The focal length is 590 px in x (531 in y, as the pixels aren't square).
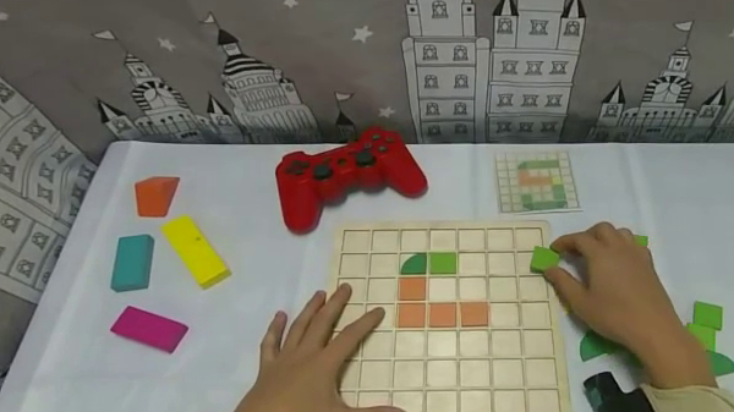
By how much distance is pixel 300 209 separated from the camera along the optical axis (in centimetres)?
61.5

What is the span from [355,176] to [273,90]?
13.7 centimetres

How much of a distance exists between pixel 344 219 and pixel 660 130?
0.409m

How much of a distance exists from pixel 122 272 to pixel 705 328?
22.19 inches

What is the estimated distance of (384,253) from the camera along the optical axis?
600 mm

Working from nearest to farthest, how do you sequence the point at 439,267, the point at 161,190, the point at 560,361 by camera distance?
the point at 560,361 → the point at 439,267 → the point at 161,190

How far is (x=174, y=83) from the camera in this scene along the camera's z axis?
0.668 m

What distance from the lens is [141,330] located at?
1.910 ft

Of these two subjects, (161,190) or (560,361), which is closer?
(560,361)

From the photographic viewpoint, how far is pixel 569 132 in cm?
71.0

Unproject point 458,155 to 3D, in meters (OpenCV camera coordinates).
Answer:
(0.106, -0.065, 0.671)

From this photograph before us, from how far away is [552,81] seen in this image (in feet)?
2.106

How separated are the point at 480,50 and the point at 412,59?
7.3 cm

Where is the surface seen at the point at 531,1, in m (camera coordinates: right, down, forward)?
(0.160, -0.223, 0.552)

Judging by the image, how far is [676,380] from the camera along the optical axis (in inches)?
16.81

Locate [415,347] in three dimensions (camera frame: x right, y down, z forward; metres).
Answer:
(0.046, 0.144, 0.545)

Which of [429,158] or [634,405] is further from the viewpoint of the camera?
[429,158]

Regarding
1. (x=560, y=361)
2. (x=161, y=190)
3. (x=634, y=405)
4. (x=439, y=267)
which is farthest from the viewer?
(x=161, y=190)

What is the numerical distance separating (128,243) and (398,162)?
11.19 inches

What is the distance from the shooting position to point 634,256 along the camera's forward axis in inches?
19.72

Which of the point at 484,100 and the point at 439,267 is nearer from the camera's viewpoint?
the point at 439,267

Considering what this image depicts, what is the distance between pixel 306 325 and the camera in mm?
548

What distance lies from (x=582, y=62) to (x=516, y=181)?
0.162 meters
